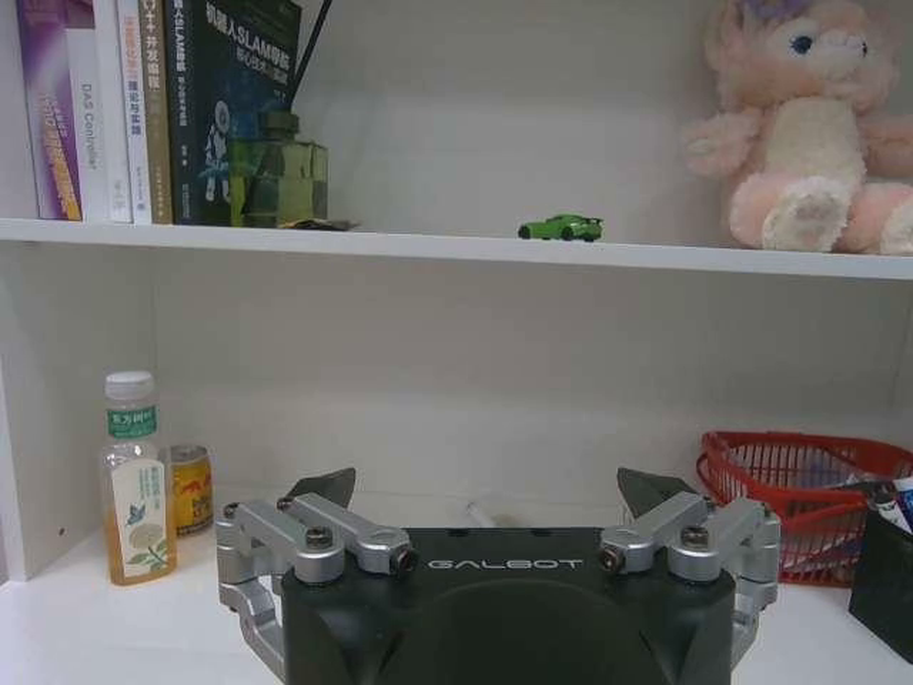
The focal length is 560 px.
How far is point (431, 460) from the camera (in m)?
0.756
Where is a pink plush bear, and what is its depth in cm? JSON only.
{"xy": [805, 129], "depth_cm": 53.8}
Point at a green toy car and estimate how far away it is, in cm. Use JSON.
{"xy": [561, 226], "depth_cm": 50.8}
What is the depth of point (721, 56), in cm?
57.9
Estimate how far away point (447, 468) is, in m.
0.757
